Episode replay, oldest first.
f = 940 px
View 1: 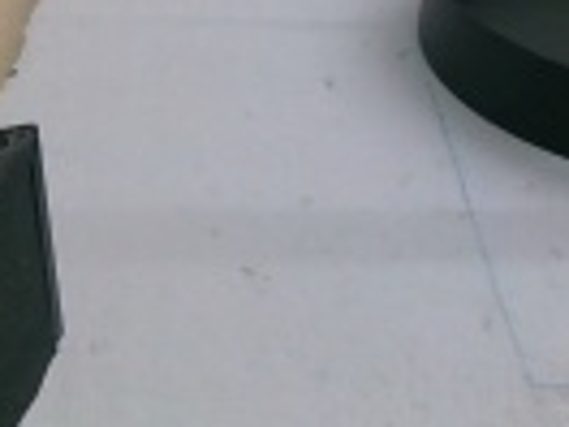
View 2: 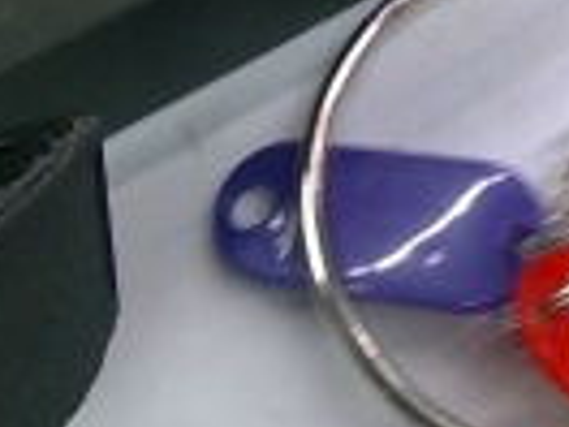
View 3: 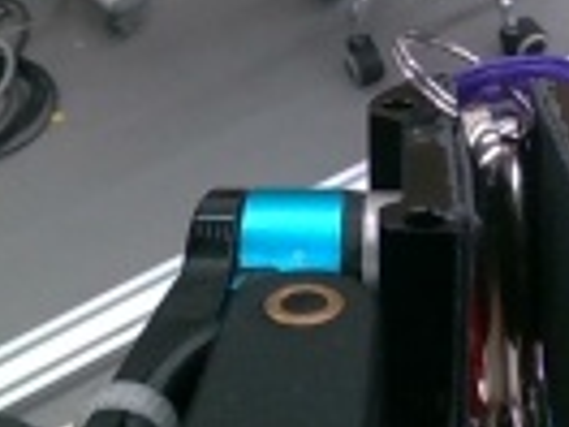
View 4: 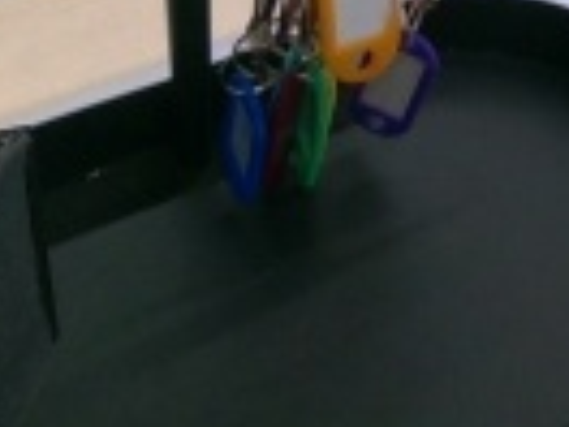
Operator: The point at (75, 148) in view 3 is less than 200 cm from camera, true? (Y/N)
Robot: Y
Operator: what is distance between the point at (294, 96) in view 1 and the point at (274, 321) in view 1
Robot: around 9 cm
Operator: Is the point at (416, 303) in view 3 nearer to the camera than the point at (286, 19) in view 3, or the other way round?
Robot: the point at (416, 303) in view 3
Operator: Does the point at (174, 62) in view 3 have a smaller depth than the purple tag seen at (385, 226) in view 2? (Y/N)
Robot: N
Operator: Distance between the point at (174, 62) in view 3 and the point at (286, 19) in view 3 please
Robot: around 19 cm
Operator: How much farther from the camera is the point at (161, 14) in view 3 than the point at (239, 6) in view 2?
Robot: 143 cm
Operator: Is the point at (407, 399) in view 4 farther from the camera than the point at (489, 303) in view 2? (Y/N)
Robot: Y
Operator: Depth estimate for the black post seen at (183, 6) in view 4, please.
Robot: around 25 cm
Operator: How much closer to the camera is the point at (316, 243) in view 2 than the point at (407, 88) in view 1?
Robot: 18 cm
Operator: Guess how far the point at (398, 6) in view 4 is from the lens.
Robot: around 24 cm
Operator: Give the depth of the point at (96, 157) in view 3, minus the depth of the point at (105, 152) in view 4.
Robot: 109 cm
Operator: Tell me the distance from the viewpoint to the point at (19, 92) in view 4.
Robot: around 36 cm
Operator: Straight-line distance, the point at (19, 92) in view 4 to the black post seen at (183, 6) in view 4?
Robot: around 13 cm
